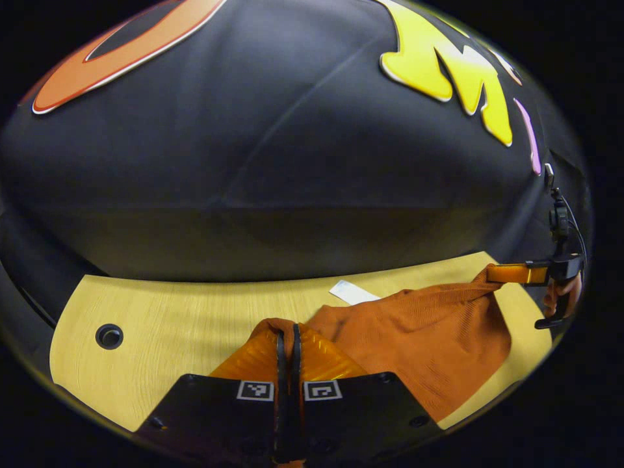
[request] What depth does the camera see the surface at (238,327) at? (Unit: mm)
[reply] around 266 millimeters
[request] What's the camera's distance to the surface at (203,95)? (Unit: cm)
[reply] around 13.6 centimeters
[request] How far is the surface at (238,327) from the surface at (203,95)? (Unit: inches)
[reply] around 13.3 inches
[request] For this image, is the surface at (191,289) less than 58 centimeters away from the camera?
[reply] yes
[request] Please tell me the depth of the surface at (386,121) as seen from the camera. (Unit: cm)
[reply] around 19.4 centimeters
